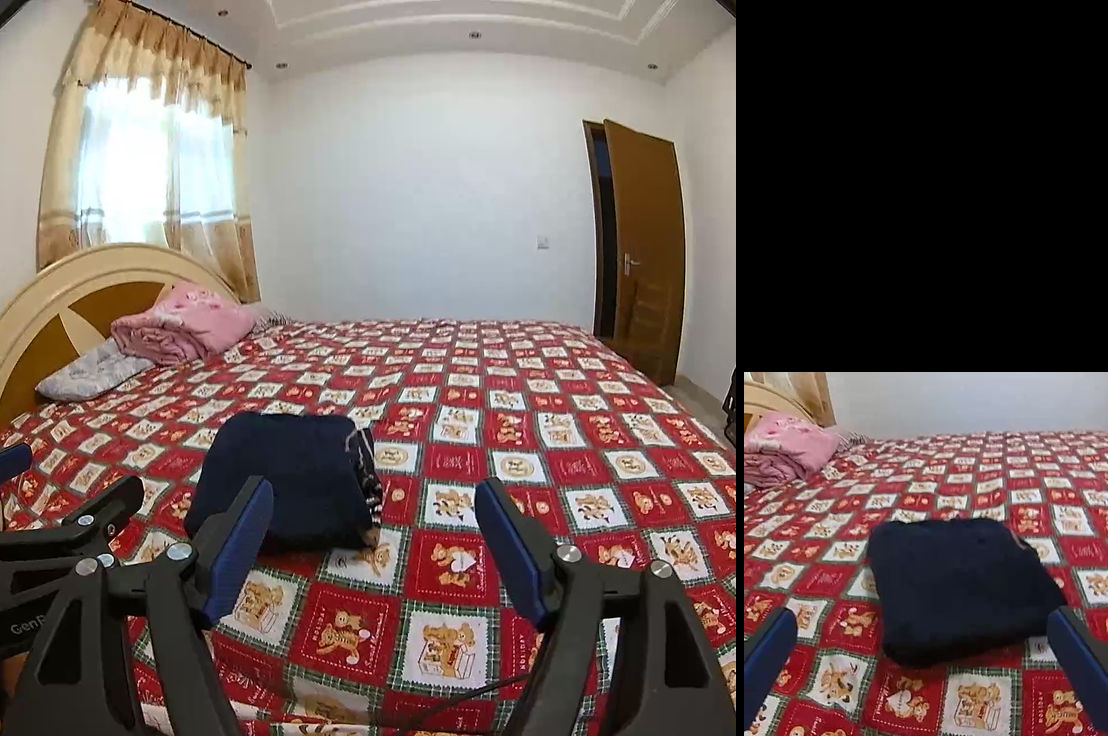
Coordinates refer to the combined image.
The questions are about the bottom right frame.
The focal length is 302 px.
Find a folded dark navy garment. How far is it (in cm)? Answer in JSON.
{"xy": [958, 588], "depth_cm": 36.6}
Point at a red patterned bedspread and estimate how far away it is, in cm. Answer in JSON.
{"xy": [1101, 502], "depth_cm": 64.4}
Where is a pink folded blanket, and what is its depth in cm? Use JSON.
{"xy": [776, 455], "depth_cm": 111.5}
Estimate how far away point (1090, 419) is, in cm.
217.2
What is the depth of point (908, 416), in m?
2.339
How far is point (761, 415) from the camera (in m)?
1.427
